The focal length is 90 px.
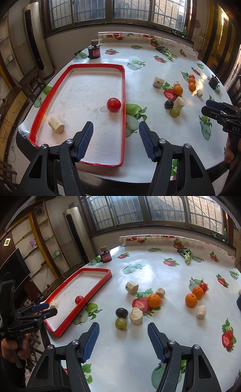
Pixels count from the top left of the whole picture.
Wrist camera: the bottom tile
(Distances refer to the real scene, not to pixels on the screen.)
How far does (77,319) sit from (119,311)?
139mm

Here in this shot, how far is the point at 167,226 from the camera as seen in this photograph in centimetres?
85.7

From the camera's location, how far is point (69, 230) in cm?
127.8

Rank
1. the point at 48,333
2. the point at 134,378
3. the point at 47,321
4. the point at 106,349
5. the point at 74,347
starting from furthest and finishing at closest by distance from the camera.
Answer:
the point at 47,321 > the point at 48,333 > the point at 106,349 > the point at 134,378 > the point at 74,347

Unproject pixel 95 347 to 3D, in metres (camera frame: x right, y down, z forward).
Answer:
(-0.061, 0.107, 0.183)

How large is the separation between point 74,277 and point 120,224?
63.22 inches

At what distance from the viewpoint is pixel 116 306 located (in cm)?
25.2

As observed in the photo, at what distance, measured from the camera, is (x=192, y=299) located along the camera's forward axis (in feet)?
0.58

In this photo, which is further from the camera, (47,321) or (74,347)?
(47,321)

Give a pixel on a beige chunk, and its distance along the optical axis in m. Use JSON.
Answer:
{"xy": [136, 316], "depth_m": 0.184}

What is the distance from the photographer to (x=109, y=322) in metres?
0.22

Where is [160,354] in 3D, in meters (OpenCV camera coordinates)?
(0.034, 0.051, 0.070)

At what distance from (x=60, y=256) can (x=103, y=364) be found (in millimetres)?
2255

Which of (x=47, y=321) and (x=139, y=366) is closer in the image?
(x=139, y=366)

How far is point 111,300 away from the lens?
0.889 feet

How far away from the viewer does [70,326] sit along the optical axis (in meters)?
0.24

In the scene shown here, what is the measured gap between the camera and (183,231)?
29.97 inches

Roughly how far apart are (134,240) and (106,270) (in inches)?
14.01

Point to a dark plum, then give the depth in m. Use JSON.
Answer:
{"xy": [121, 312], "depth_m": 0.206}

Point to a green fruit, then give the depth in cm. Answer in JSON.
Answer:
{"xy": [121, 323], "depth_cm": 18.9}
